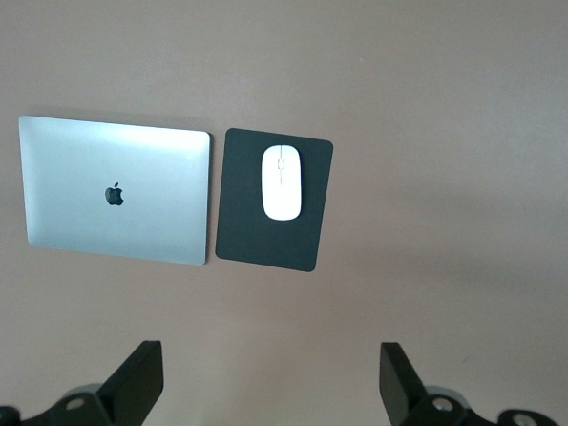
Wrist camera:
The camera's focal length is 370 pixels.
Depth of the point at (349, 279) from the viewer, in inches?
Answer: The camera is separated from the point at (349, 279) by 23.3 in.
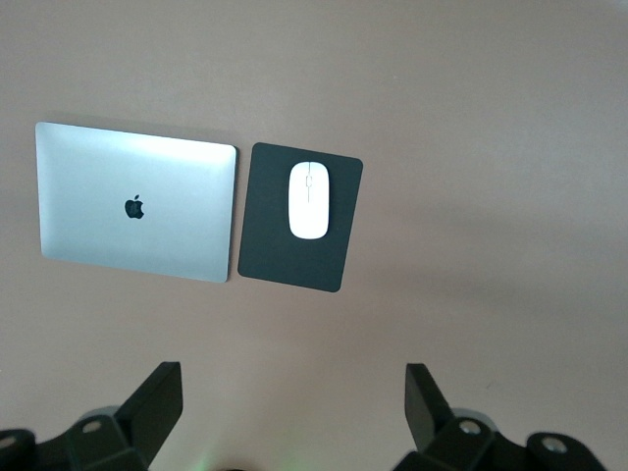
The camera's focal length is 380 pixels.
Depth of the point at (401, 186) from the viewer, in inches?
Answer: The camera is separated from the point at (401, 186) by 22.0 in.
